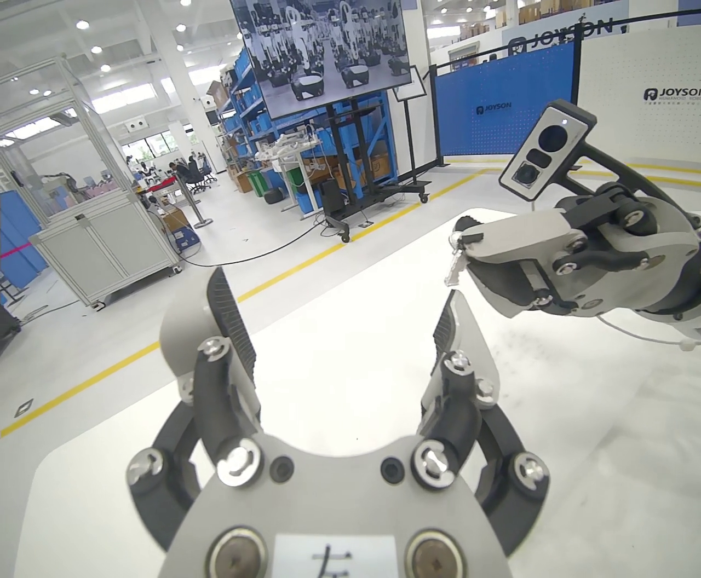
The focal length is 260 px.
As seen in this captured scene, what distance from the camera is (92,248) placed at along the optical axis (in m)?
2.310

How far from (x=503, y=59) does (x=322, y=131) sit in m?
1.851

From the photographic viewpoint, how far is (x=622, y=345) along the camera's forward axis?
0.286 m

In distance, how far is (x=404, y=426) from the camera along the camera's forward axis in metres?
0.283

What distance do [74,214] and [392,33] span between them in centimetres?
312.5

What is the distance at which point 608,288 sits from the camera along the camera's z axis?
0.459ft

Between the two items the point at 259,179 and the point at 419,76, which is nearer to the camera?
the point at 419,76

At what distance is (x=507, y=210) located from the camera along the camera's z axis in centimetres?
195.8

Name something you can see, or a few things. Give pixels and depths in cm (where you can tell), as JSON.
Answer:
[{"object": "blue partition", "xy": [504, 110], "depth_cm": 247.4}, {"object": "white table", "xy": [356, 351], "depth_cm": 38.4}, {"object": "key", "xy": [453, 270]}, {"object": "display screen", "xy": [323, 49], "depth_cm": 183.6}]

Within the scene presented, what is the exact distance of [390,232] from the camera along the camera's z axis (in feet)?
7.192

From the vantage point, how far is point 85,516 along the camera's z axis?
275 mm

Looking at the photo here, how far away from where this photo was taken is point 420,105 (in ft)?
9.509

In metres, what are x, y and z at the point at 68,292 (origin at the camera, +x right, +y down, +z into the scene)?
(-3.649, 0.034, 3.291)

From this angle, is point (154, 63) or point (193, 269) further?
point (154, 63)

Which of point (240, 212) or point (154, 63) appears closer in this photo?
point (240, 212)

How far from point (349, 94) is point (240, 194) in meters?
4.573

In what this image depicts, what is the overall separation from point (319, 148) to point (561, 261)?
10.961 ft

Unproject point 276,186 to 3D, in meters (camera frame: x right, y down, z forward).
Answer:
(-1.119, -1.802, 4.568)
